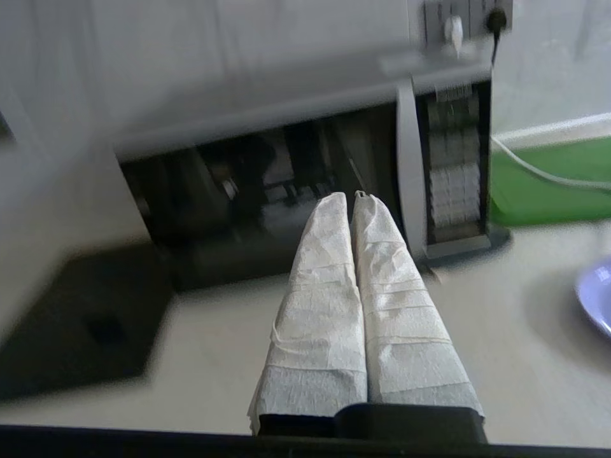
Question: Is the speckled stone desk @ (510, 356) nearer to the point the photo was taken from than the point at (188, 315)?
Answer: Yep.

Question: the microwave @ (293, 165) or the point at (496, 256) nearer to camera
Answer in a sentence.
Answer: The closer one is the microwave @ (293, 165).

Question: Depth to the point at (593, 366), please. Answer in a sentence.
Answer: The point at (593, 366) sits about 44.5 centimeters away.

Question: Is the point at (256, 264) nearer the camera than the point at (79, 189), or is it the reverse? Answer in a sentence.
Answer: The point at (256, 264) is nearer.

